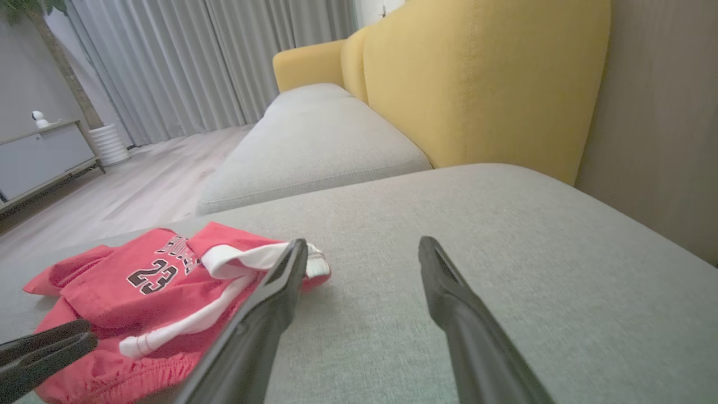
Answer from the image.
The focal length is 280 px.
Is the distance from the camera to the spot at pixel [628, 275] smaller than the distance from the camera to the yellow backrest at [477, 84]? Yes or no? Yes.
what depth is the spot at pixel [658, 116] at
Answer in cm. Roughly 44.9cm.
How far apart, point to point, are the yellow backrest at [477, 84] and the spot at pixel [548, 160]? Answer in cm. Roughly 23.9cm.
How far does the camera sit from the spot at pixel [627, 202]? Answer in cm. Roughly 53.5cm.
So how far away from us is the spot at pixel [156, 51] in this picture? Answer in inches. Roughly 117.7in.
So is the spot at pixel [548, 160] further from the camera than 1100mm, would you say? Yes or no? No.
